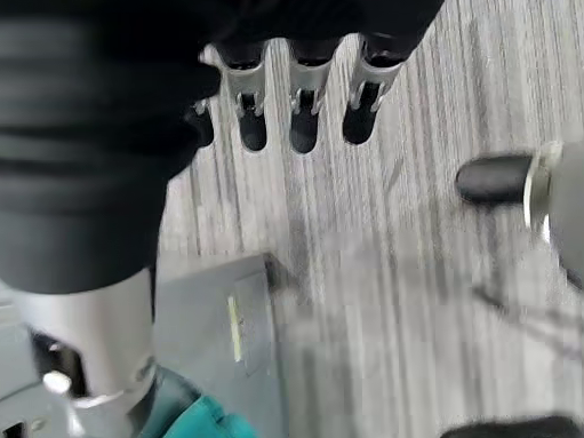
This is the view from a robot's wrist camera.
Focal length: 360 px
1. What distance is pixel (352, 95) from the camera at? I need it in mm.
Close to 160mm.
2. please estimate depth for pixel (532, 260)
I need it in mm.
506mm, roughly.
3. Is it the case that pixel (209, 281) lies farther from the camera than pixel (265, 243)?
no
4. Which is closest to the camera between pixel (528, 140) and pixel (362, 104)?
Pixel (362, 104), by the look of it.
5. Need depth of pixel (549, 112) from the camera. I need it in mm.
The depth is 500mm.
